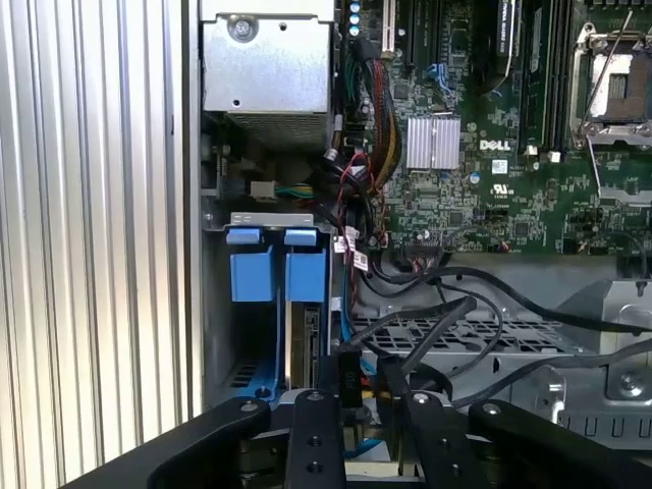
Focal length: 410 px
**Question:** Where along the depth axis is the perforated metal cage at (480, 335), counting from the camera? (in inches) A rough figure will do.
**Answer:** Approximately 12 in.

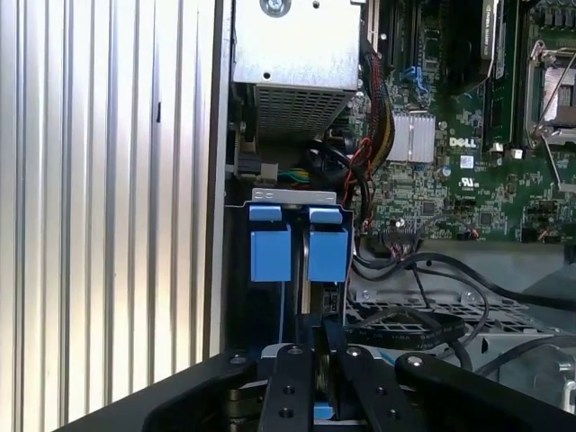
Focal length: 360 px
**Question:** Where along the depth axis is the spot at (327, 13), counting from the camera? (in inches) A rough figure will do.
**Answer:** Approximately 7 in.

